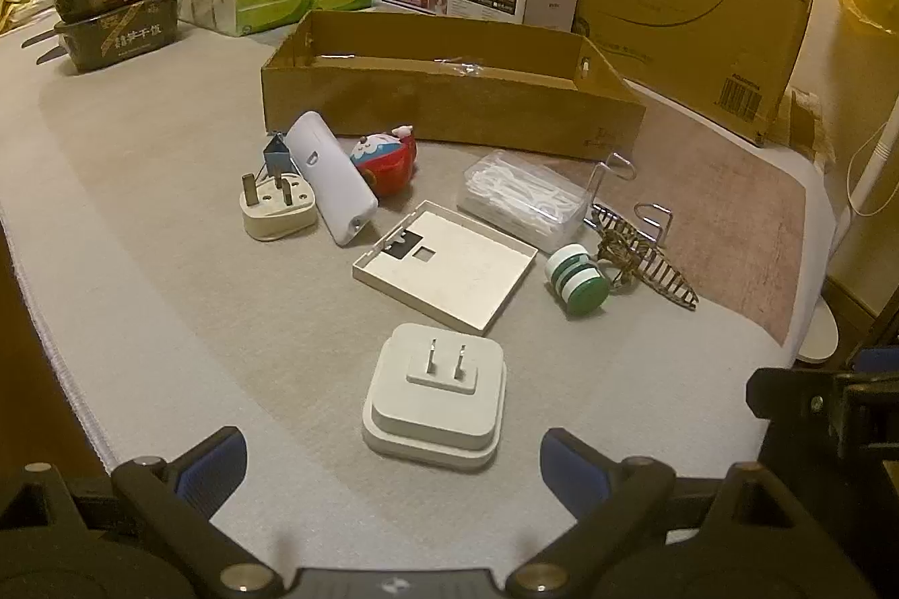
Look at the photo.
**Question:** Placing cropped thumbnails of the green-and-white spool and the three-pin plug side by side in their original left-to-right order, which would be at the right end, the green-and-white spool or the three-pin plug?
**Answer:** the green-and-white spool

**Question:** Approaching the green-and-white spool to sweep it apart from the red Doraemon toy: come at it from the right or left, in camera terms?
**Answer:** left

**Question:** Pulled directly away from the camera, would the white two-pin plug adapter lead the way ahead of the white remote?
**Answer:** no

**Question:** Looking from the camera, should the label 'the three-pin plug is on the right of the white two-pin plug adapter' be rejected?
**Answer:** yes

